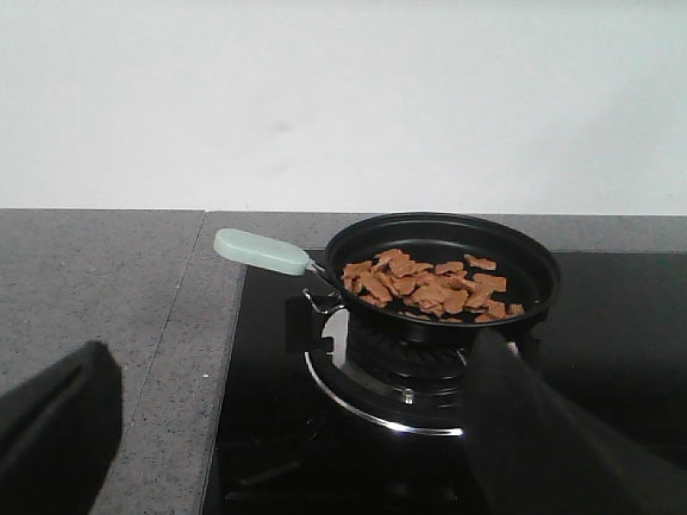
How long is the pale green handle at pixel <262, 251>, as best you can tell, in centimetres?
My estimate is 6.7 centimetres.
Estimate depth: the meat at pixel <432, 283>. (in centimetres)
Approximately 42.2 centimetres.
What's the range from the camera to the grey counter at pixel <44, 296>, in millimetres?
That's 541 millimetres.
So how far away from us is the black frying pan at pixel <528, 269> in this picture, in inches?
16.9 inches.
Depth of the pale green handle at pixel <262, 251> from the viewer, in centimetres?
38.2 centimetres from the camera.
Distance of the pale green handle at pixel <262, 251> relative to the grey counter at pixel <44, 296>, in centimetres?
Roughly 26.8 centimetres in a straight line.
